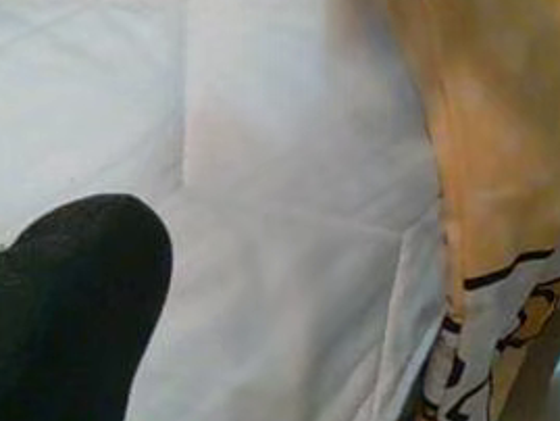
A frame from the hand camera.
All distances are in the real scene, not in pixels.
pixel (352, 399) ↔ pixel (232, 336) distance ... 6.4 cm
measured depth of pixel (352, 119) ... 30.0 cm
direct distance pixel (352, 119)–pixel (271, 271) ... 6.2 cm
